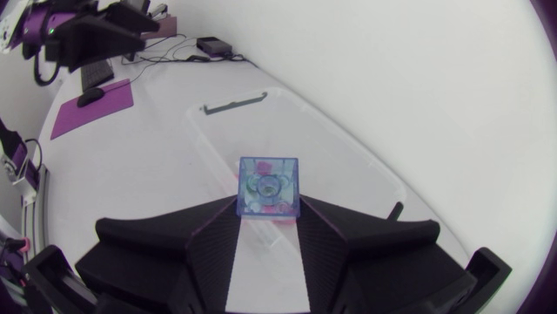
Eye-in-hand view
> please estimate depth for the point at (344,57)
That's 0.535 meters.
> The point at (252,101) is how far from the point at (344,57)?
That's roughly 0.383 meters.
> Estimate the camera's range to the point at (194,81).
The depth is 0.679 meters.
